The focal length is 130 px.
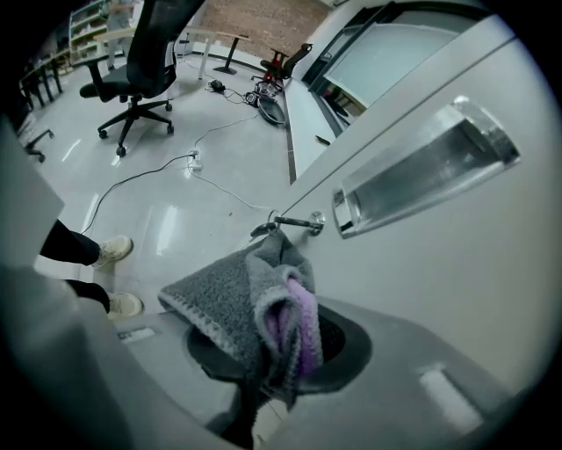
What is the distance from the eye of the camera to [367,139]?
6.5 centimetres

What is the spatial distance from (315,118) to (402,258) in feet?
5.055

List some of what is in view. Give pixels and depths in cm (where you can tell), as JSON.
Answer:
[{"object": "low white locker door", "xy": [438, 291]}, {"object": "small metal lock lever", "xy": [295, 222], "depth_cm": 10.1}]

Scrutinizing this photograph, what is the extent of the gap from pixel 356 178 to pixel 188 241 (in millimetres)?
732

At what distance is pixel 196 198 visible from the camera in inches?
26.41

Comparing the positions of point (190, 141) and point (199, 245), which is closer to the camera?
point (199, 245)

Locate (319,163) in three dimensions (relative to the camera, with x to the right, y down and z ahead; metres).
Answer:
(0.034, -0.053, 0.108)

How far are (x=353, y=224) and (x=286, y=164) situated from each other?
115.9 cm

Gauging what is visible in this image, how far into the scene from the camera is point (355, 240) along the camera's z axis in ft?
0.231

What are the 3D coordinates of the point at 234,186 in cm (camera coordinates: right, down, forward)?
(-30.0, -24.1, 80.3)

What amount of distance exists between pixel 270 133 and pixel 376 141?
1.447 m

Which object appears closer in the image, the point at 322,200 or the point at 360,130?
the point at 360,130

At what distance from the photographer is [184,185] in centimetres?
66.0

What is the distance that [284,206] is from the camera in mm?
139

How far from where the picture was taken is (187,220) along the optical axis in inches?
24.19

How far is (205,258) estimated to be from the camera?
1.960 ft

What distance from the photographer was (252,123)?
3.709 ft

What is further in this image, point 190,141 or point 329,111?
point 329,111
